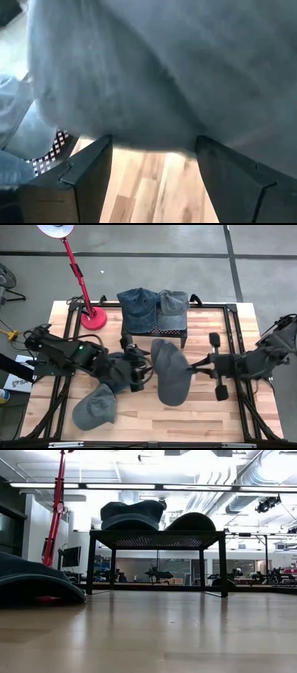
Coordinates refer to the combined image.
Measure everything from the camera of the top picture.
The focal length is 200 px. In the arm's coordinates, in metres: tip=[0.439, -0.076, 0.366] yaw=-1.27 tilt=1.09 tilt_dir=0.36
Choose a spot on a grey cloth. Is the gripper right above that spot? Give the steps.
Grey cloth: pixel (185, 74)
Where the gripper would land: (155, 148)
Offset right in the image ≈ 0.017 m
Offset up in the image ≈ 0.015 m
Image right, in the arm's axes = (cos(yaw), sin(yaw)) = (cos(-1.27), sin(-1.27)) = (0.296, -0.955)
Image up, in the arm's axes = (-sin(yaw), cos(yaw)) = (0.955, 0.296)
Move = offset right × image right + offset up × image up = 0.017 × (0.296, -0.955) + 0.015 × (0.955, 0.296) = (0.019, -0.012) m
Target = tip + move = (0.439, -0.076) + (0.019, -0.012) = (0.458, -0.088) m
Length of the move = √(0.019² + (-0.012)²) = 0.022 m
Lined up (within 0.02 m)? 0.022 ≥ 0.02, so no
